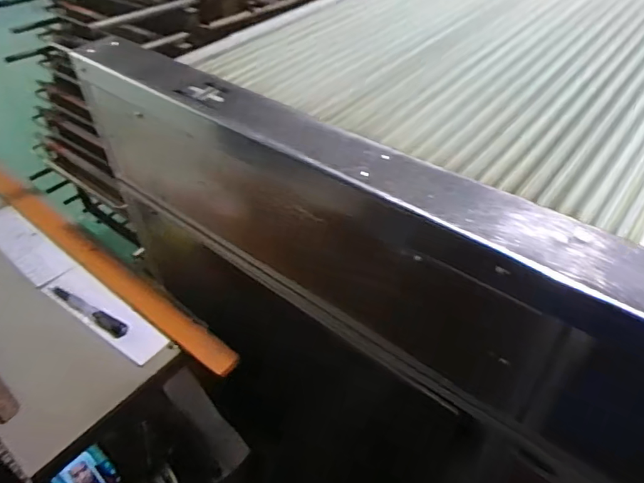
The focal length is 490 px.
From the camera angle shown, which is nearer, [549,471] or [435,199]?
[435,199]

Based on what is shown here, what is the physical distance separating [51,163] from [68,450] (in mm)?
634

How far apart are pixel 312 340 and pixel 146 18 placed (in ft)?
1.876

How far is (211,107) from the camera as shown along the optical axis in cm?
47.6

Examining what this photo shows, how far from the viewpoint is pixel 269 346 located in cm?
82.5

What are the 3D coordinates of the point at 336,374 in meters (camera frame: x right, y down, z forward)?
(0.027, 0.242, 0.893)

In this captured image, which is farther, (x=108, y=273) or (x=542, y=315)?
(x=108, y=273)

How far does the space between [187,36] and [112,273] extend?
0.378m

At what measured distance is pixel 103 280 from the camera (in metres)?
0.622

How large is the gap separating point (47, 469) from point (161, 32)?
2.012 ft

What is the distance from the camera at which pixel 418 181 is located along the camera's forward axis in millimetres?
377

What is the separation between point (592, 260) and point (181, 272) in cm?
59.3

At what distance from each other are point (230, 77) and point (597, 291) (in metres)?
0.396

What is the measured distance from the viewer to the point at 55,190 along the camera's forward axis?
39.26 inches

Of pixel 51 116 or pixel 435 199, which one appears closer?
pixel 435 199

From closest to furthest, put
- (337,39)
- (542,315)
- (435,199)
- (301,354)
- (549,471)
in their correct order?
1. (542,315)
2. (435,199)
3. (549,471)
4. (337,39)
5. (301,354)

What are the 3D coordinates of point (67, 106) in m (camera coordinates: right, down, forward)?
(-0.482, -0.258, 0.933)

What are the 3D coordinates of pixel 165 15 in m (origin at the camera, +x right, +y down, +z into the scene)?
(-0.237, -0.344, 0.746)

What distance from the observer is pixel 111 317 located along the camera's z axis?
1.932 feet

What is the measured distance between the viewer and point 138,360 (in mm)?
563

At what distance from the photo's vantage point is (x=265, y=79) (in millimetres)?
522

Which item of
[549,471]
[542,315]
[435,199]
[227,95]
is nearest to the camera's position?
[542,315]

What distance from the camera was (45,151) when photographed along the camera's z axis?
37.95 inches
